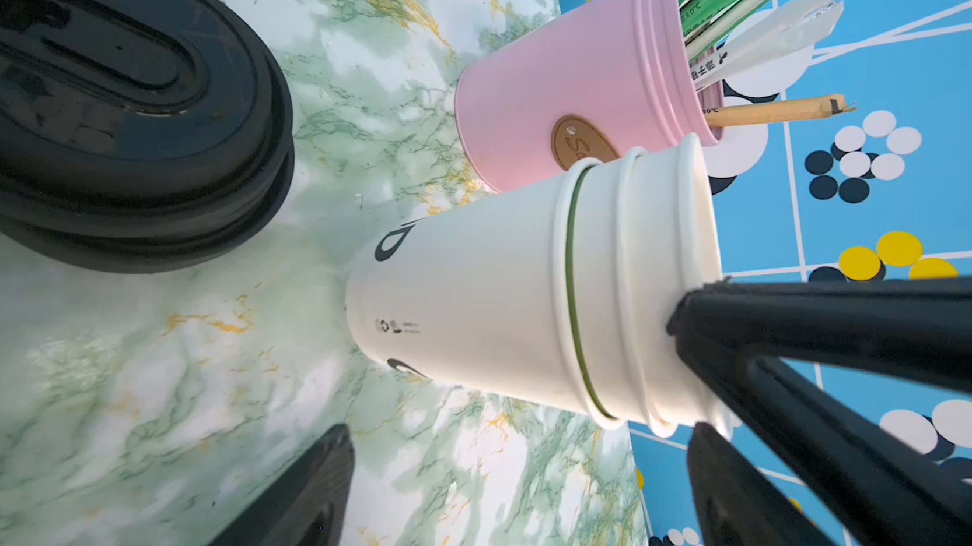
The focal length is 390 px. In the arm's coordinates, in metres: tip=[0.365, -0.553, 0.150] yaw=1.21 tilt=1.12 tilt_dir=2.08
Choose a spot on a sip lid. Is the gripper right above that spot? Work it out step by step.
Sip lid: pixel (115, 101)
Where the gripper would land: (272, 402)
Offset right in the picture ≈ -0.073 m
Offset up in the picture ≈ 0.081 m
Picture right, in the arm's axes = (cos(yaw), sin(yaw)) = (cos(1.21), sin(1.21)) = (0.353, 0.936)
Picture up, in the arm's axes = (-sin(yaw), cos(yaw)) = (-0.936, 0.353)
Move = offset right * picture right + offset up * picture up = -0.073 * (0.353, 0.936) + 0.081 * (-0.936, 0.353) = (-0.102, -0.040) m
Goal = tip + move = (0.365, -0.553) + (-0.102, -0.040) = (0.263, -0.593) m
Length of the move = sqrt((-0.102)^2 + (-0.040)^2) = 0.110 m
Lined up (within 0.02 m)? 0.110 >= 0.02, so no
